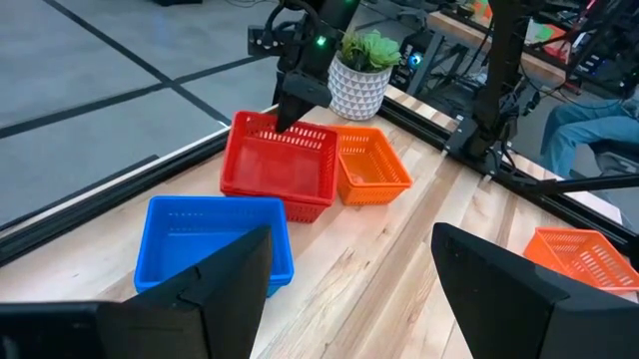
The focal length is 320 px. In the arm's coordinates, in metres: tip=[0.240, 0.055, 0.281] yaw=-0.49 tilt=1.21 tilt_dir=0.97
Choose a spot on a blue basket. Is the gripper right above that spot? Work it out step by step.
Blue basket: pixel (194, 224)
Spot straight below the gripper: below the picture
Gap right in the picture: about -0.102 m
Gap up in the picture: about 0.205 m
Picture right, in the arm's axes = (cos(yaw), sin(yaw)) = (cos(-0.49), sin(-0.49)) = (0.882, -0.471)
Picture up, in the arm's axes = (-sin(yaw), cos(yaw)) = (0.471, 0.882)
Move = gap right * picture right + gap up * picture up = -0.102 * (0.882, -0.471) + 0.205 * (0.471, 0.882) = (0.007, 0.229) m
Target = tip + move = (0.240, 0.055) + (0.007, 0.229) = (0.247, 0.284) m
Length of the move = sqrt(0.007^2 + 0.229^2) = 0.229 m
Lined up (within 0.02 m)? 0.229 >= 0.02, so no
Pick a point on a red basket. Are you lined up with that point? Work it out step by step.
Red basket: pixel (281, 165)
Spot straight below the gripper: below the picture
Gap right in the picture: about -0.006 m
Gap up in the picture: about 0.346 m
Picture right, in the arm's axes = (cos(yaw), sin(yaw)) = (cos(-0.49), sin(-0.49)) = (0.882, -0.471)
Picture up, in the arm's axes = (-sin(yaw), cos(yaw)) = (0.471, 0.882)
Move = gap right * picture right + gap up * picture up = -0.006 * (0.882, -0.471) + 0.346 * (0.471, 0.882) = (0.158, 0.308) m
Target = tip + move = (0.240, 0.055) + (0.158, 0.308) = (0.398, 0.363) m
Length of the move = sqrt(0.158^2 + 0.308^2) = 0.346 m
Lined up (within 0.02 m)? 0.346 >= 0.02, so no
